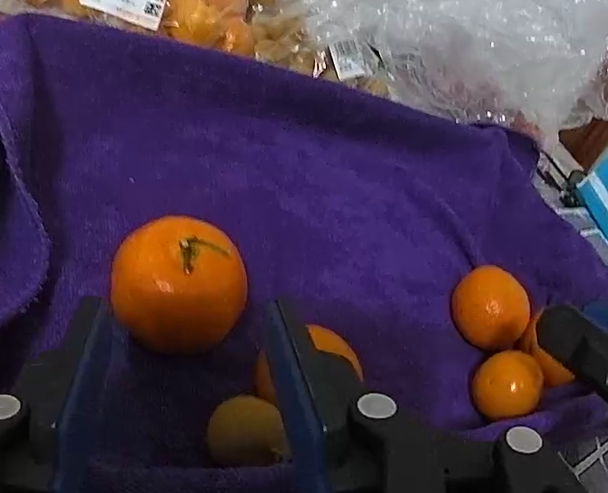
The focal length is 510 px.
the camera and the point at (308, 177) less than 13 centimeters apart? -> no
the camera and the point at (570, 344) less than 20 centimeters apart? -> yes
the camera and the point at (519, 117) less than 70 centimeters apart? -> yes
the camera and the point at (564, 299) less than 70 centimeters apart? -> yes
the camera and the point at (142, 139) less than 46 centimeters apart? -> yes
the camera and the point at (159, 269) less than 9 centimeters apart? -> no
